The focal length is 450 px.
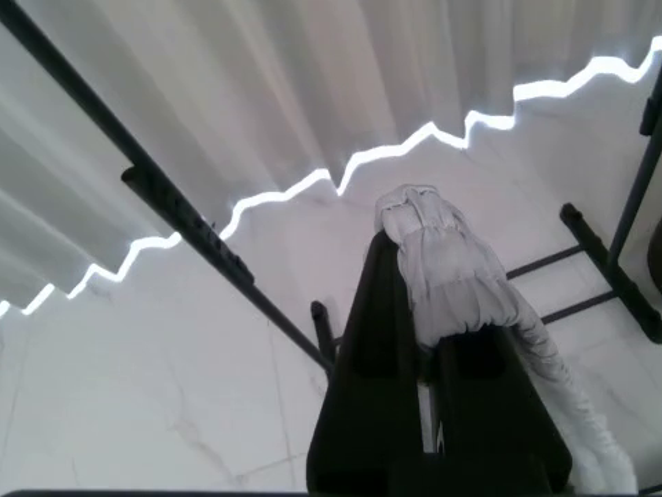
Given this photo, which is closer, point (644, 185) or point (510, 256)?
point (644, 185)

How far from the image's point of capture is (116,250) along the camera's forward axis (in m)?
1.545

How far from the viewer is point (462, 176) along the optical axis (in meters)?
1.351

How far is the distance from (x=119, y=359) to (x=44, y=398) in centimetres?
23.6

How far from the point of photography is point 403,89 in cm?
131.7

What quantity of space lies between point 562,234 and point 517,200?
160 mm

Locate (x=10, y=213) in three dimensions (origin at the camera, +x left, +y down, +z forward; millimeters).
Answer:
(892, -98, 1325)

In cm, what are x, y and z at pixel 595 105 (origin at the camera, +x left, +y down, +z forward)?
(-84.0, -45.5, 134.9)

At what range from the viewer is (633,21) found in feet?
4.165

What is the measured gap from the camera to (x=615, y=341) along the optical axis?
0.948m

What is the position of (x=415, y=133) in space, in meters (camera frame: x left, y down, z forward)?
(-0.281, -0.378, 1.452)

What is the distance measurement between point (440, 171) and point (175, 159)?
0.786 metres

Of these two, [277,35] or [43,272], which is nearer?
[277,35]

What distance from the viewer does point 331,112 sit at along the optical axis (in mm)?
1333

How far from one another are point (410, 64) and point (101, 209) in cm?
103.1

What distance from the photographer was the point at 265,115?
1.295 m

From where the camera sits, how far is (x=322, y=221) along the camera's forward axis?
4.654ft

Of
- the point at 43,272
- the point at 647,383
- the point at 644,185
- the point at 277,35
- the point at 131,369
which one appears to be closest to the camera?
the point at 644,185

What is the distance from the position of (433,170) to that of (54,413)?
1.309 meters

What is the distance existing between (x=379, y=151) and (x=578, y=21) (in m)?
0.699

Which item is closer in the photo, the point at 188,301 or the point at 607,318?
the point at 607,318

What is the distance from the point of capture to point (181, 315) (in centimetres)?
137.6

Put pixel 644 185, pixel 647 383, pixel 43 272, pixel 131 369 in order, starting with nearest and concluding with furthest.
pixel 644 185
pixel 647 383
pixel 131 369
pixel 43 272
